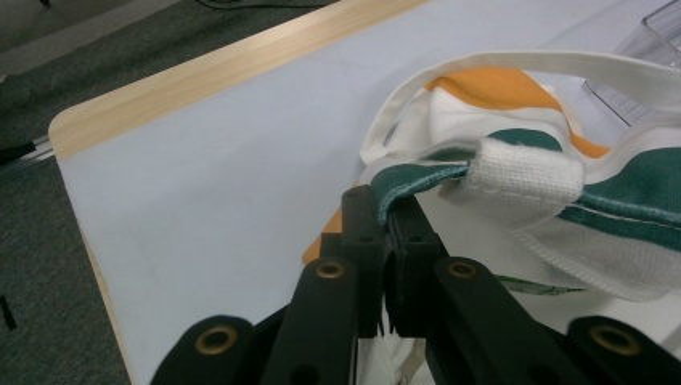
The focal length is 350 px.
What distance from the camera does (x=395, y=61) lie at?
1.194 ft

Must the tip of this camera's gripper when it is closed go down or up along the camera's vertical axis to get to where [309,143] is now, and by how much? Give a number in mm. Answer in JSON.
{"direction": "up", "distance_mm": 53}

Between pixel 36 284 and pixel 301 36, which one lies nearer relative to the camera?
pixel 301 36

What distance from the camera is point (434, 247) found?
0.255ft

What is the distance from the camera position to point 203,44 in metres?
1.254

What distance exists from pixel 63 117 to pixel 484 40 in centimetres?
44.6

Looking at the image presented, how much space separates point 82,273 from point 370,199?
1.136 m

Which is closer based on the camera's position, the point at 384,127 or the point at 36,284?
the point at 384,127

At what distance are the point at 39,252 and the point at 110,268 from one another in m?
0.970

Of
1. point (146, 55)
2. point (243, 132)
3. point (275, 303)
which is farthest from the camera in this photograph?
point (146, 55)

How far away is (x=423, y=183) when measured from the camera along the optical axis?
10.1 centimetres

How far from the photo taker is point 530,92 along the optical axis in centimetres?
30.5

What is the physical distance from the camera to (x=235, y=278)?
27.3 centimetres

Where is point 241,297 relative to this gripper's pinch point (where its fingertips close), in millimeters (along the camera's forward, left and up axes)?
(154, 86, -73)

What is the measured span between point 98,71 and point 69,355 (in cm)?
90.7

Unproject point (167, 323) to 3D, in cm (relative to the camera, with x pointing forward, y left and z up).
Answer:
(25.8, 12.9, -9.7)

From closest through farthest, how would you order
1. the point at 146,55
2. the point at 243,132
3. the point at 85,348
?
the point at 243,132 → the point at 85,348 → the point at 146,55

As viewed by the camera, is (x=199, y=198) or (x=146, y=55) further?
(x=146, y=55)

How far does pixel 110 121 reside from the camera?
13.45 inches

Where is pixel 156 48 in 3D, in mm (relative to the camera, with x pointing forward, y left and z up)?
(1239, 660, 516)

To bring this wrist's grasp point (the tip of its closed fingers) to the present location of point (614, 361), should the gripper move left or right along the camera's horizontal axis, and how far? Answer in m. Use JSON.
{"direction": "right", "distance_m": 0.032}

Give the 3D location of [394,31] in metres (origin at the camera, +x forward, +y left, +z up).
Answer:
(0.380, -0.058, 0.177)

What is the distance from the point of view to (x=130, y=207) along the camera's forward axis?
295 millimetres

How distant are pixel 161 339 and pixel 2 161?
1.191m

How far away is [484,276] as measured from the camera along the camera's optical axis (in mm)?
70

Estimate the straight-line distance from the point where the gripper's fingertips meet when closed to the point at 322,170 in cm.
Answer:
20.3

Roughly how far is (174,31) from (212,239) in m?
1.278
